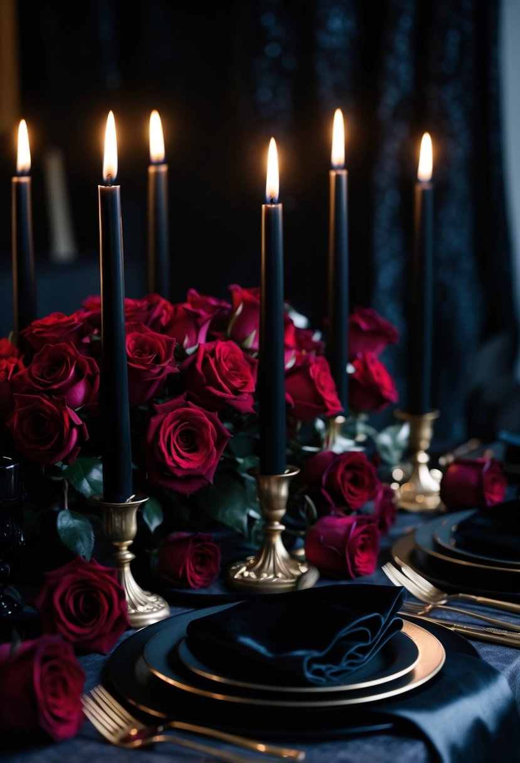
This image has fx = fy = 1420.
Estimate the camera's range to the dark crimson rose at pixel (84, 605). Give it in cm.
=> 111.6 cm.
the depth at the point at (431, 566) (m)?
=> 1.337 m.
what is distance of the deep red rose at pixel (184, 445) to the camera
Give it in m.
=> 1.234 m.
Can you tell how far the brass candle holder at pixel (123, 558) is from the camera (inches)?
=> 47.5 in.
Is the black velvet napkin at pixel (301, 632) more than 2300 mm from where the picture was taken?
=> No.
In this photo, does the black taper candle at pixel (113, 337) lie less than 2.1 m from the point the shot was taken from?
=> Yes.
